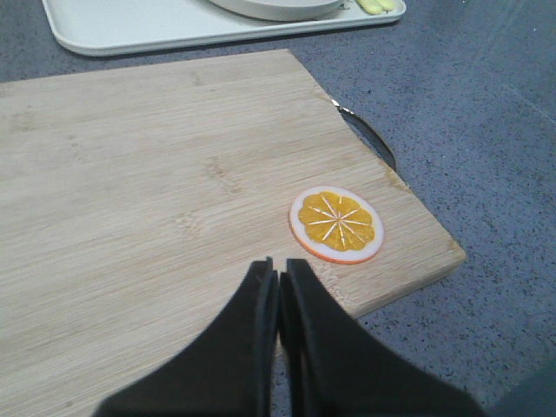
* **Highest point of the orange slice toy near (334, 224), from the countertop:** 0.8 inches.
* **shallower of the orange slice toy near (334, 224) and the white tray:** The orange slice toy.
